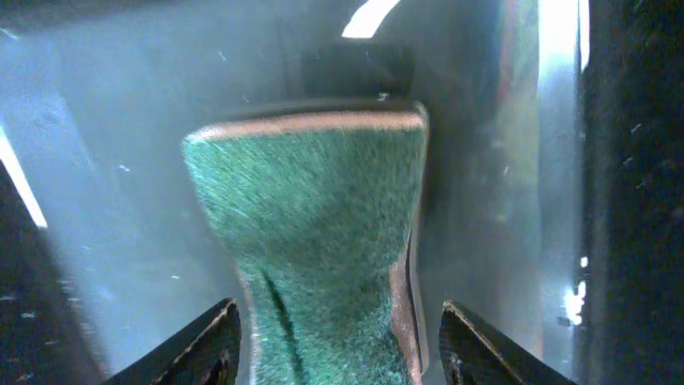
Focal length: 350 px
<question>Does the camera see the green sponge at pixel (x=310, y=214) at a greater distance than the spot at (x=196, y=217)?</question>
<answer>no</answer>
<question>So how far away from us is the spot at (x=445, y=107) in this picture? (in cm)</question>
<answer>approximately 9.7 centimetres</answer>
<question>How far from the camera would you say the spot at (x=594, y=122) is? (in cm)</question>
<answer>approximately 9.2 centimetres</answer>
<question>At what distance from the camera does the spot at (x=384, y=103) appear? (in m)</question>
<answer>approximately 0.097 metres</answer>
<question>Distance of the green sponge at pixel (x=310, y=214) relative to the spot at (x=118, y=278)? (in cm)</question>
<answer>approximately 8.3 centimetres</answer>
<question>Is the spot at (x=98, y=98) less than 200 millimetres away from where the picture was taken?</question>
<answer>yes</answer>
